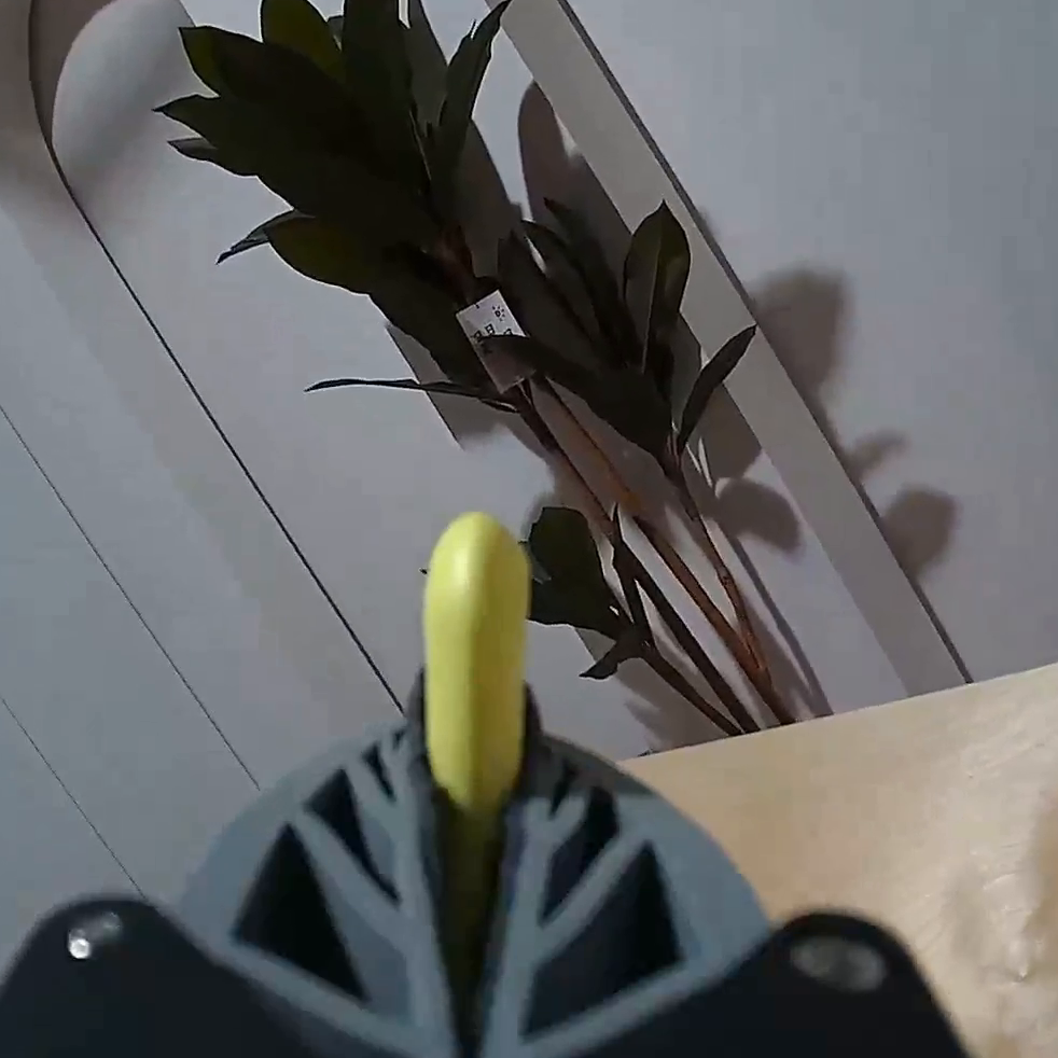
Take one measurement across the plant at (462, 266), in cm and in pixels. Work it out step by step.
True size ≈ 107.8 cm
Endpoints: (260, 19), (757, 625)
Apparent size = √((757 − 260)² + (625 − 19)²) = 784 px
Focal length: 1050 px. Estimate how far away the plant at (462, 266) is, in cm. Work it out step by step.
Depth = focal length × true size / apparent size = 1050 × 107.8 / 784 = 144.4 cm
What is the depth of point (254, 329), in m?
2.220
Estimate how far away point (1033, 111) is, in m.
1.275
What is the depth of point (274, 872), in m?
0.089
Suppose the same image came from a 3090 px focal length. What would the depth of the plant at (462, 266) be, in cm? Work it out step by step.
Depth = focal length × true size / apparent size = 3090 × 107.8 / 784 = 424.9 cm
